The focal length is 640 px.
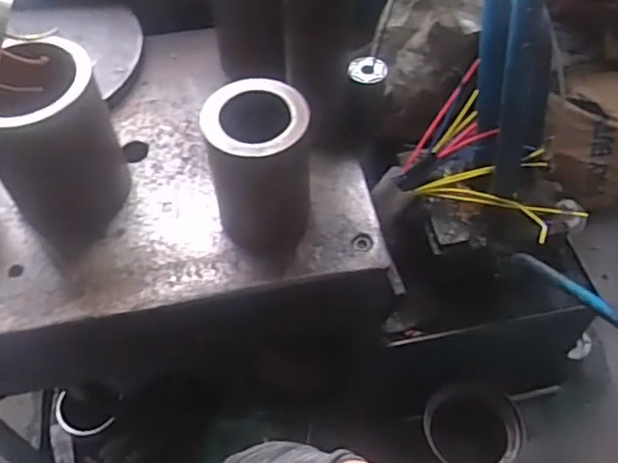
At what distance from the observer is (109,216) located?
0.622 meters

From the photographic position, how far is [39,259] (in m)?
0.601

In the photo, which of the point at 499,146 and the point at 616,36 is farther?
the point at 616,36

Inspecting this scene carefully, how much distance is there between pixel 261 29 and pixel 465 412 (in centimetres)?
53.7

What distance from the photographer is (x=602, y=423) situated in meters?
0.950

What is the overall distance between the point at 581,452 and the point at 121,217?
2.409ft

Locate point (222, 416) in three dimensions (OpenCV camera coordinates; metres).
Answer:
(-0.118, 0.251, 0.882)

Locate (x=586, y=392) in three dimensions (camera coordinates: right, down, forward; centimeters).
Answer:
(41.6, 24.0, 97.0)

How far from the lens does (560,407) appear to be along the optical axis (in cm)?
97.2

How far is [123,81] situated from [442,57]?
15.07 inches

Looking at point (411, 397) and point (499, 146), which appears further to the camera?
point (411, 397)

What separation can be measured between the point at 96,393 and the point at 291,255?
0.443 m

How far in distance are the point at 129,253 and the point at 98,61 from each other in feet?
0.846

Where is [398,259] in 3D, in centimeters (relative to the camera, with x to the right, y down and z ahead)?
(10.5, 3.2, 75.3)

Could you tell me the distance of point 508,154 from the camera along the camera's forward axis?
25.95 inches

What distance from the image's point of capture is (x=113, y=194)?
0.626 meters

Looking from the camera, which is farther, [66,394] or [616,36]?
[616,36]

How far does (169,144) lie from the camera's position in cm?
68.0

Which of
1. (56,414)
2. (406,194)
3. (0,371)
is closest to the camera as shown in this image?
(0,371)

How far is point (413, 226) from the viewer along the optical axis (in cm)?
74.1

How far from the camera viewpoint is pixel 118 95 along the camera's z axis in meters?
0.713

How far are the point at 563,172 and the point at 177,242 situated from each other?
0.760m

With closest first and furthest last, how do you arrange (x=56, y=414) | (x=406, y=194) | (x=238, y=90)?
(x=238, y=90), (x=406, y=194), (x=56, y=414)
